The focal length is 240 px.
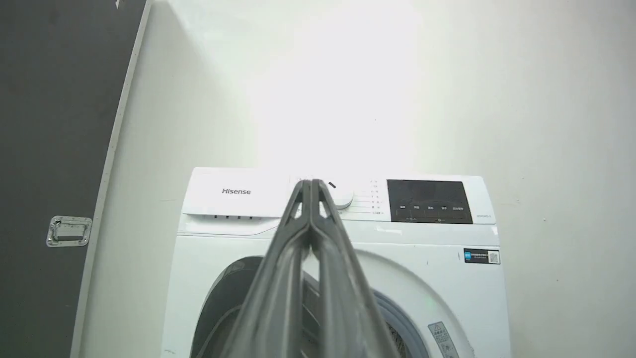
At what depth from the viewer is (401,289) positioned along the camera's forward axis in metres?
0.42

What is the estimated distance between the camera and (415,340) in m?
0.40

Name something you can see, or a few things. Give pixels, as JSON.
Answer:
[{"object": "washing machine", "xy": [213, 248]}, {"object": "dark case", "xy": [50, 148]}]
